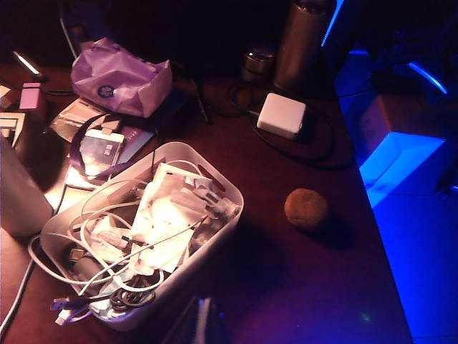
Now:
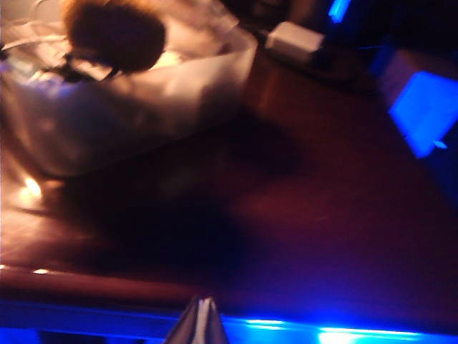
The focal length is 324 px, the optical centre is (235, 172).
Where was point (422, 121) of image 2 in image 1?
[396, 162]
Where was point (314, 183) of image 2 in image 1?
[293, 290]
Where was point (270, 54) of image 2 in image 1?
[259, 135]
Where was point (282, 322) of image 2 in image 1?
out of view
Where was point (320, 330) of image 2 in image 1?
out of view
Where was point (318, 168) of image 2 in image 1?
[296, 273]
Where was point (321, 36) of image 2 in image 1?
[302, 109]
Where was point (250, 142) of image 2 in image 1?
[246, 257]
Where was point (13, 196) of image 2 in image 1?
out of view
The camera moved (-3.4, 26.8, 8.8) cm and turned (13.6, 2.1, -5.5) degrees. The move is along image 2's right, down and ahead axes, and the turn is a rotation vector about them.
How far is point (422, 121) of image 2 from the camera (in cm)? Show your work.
Same point in image 1: (396, 162)
Lens distortion: small
Without the rotation = (396, 162) rotated by (-13.6, -2.1, 5.5) degrees = (382, 255)
Disparity in y = 255 − 121 = 134 px
Pixels from centre = 255 − 172 = 83 px
Depth = (focal length × move down − pixels from centre × move ahead) ÷ disparity = (324 × 26.8 − 83 × 8.8) ÷ 134 = (8683.2 − 730.4) ÷ 134 = 7952.8 ÷ 134 = 59.3 cm
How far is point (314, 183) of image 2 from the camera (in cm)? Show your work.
Same point in image 1: (293, 290)
Lens distortion: small
Without the rotation = (293, 290) rotated by (-13.6, -2.1, 5.5) degrees = (271, 392)
Disparity in y = 392 − 183 = 209 px
Pixels from centre = 392 − 172 = 220 px
Depth = (focal length × move down − pixels from centre × move ahead) ÷ disparity = (324 × 26.8 − 220 × 8.8) ÷ 209 = (8683.2 − 1936) ÷ 209 = 6747.2 ÷ 209 = 32.3 cm
